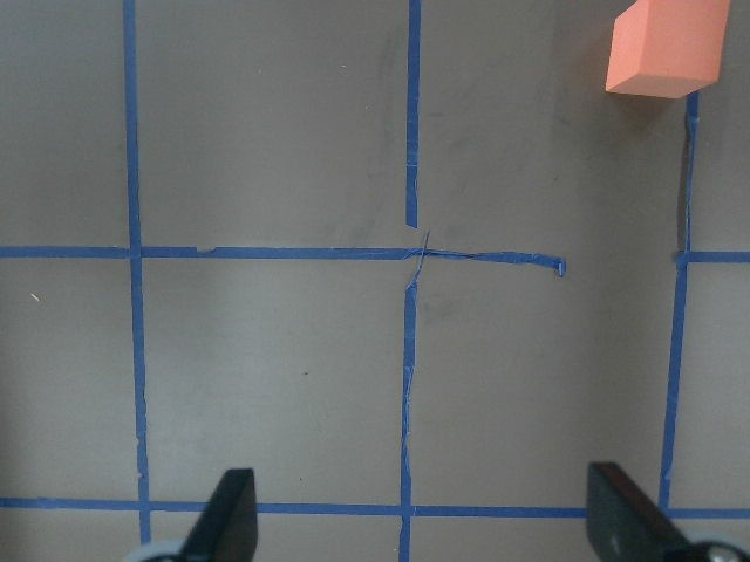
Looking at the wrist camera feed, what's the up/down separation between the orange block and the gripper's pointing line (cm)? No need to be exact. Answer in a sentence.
Aligning the fingers with the orange block, as seen in the wrist camera, takes a vertical move of 21 centimetres up.
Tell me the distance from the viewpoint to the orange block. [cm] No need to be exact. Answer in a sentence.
The orange block is at a depth of 40 centimetres.
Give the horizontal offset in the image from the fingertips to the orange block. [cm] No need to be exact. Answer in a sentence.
Lining my fingers up with the orange block takes a sideways move of 20 centimetres to the right.
